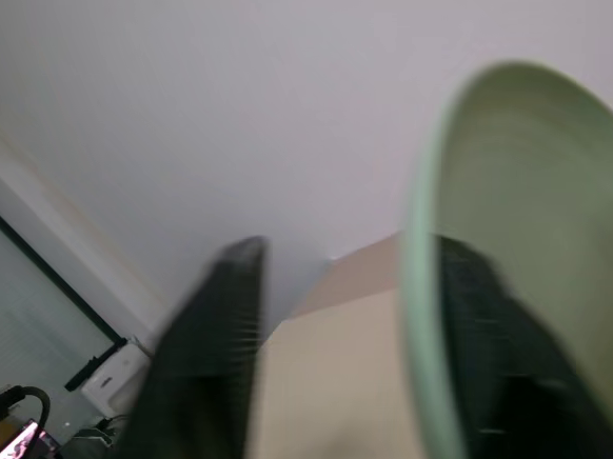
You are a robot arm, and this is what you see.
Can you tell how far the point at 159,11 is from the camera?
31 in.

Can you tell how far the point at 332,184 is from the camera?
32 in.

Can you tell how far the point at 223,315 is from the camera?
3 in.

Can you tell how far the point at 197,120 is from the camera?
36 in.

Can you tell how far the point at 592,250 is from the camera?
7 in.

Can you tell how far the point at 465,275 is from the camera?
3 in.

